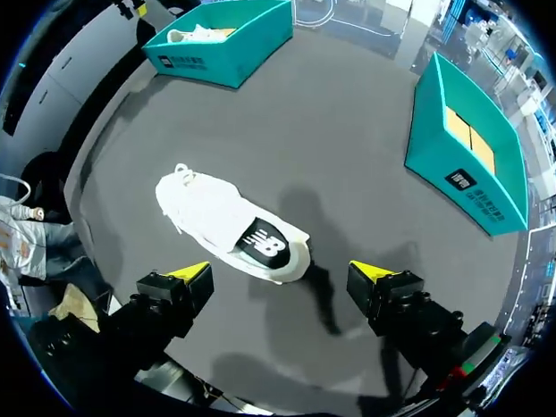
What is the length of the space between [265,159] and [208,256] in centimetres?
20.4

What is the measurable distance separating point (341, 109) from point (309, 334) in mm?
440

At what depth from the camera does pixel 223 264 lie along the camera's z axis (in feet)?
1.01

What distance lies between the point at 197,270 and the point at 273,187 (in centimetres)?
24.1

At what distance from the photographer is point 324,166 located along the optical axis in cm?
32.6

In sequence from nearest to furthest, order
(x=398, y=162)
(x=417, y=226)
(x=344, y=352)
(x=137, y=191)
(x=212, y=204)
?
1. (x=212, y=204)
2. (x=344, y=352)
3. (x=417, y=226)
4. (x=398, y=162)
5. (x=137, y=191)

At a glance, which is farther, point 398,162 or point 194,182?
point 398,162

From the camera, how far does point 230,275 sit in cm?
30.4

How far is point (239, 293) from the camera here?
0.30m

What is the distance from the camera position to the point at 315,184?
0.32 metres

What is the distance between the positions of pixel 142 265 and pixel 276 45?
64.7 centimetres

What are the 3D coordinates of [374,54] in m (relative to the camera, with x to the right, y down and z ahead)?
(0.292, -0.464, 0.374)

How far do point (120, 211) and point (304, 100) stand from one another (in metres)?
0.51

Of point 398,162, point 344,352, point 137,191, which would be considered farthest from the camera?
point 137,191

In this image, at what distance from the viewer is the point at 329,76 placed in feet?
1.20

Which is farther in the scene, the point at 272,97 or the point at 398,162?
the point at 272,97

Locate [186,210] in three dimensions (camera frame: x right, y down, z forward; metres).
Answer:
(-0.126, 0.004, 0.240)

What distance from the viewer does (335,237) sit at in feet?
0.99

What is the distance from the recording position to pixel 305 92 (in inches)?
14.20

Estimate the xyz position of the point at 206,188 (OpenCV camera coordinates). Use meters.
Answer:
(-0.102, -0.027, 0.254)

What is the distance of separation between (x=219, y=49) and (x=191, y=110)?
0.17 metres

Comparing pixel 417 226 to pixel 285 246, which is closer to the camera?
pixel 285 246

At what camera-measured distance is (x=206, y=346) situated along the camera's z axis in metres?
0.28
